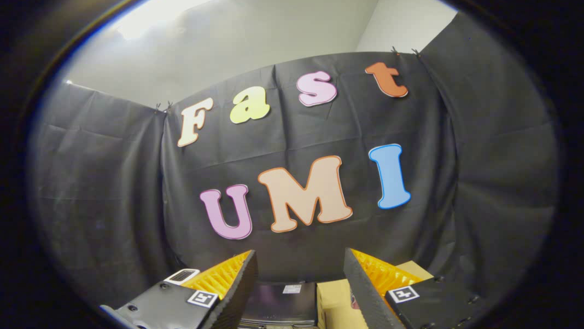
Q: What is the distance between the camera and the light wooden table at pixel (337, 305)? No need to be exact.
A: It's about 449 mm away.
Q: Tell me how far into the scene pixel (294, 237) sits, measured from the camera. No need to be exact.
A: Its depth is about 705 mm.
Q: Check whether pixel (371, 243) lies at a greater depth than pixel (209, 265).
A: No
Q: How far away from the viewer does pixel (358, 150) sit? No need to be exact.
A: Depth: 715 mm.
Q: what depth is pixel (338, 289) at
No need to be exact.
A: Somewhere near 566 mm.
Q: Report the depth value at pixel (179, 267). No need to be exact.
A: It's roughly 784 mm from the lens.
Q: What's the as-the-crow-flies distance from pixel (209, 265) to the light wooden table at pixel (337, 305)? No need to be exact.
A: That's roughly 717 mm.
